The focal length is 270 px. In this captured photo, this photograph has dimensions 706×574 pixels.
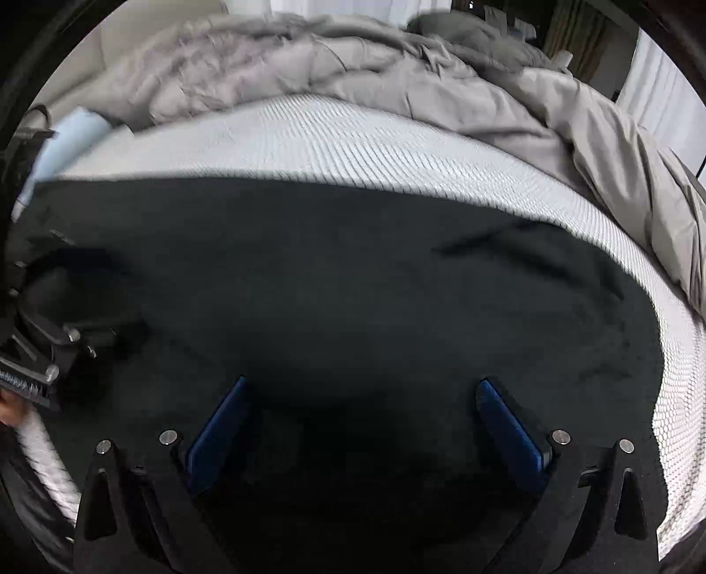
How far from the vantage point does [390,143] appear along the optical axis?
32.3 centimetres

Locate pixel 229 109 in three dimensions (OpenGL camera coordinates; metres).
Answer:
(-0.284, 0.426, -0.435)

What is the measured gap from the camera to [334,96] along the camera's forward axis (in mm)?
480

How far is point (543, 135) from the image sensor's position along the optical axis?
13.92 inches

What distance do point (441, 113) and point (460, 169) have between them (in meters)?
0.23

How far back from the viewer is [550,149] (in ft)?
1.17

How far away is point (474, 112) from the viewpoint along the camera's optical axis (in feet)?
1.28

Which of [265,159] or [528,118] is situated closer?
[265,159]

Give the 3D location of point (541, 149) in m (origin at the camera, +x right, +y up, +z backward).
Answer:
(0.345, 0.292, -0.366)

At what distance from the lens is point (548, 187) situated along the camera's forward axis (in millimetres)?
313

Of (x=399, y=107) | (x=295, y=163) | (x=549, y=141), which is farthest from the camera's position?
(x=399, y=107)

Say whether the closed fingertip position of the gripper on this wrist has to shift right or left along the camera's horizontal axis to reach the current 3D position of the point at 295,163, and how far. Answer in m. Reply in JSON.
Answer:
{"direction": "left", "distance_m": 0.072}

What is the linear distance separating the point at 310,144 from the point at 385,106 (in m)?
0.27

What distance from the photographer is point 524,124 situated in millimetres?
362

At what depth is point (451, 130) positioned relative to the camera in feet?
1.37

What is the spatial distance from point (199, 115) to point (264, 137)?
31.3cm

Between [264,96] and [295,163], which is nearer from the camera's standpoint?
[295,163]

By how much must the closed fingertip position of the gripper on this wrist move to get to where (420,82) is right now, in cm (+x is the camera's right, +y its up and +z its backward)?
(12.5, 49.0, -28.0)

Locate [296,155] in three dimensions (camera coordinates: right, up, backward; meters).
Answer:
(-0.074, 0.178, -0.287)

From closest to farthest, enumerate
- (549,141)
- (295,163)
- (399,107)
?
(295,163) < (549,141) < (399,107)

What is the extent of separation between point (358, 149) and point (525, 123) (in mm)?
359

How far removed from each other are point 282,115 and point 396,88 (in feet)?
0.79

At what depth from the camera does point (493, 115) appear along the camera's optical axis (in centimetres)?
37.7

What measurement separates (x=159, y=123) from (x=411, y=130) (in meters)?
0.59

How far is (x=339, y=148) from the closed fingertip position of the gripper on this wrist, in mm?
292
